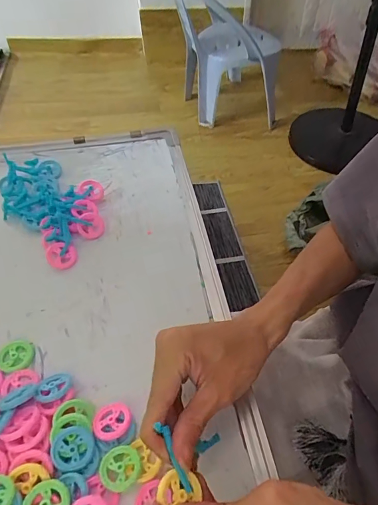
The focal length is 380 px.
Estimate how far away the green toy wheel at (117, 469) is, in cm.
27.4
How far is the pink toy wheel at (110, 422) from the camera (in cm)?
29.6
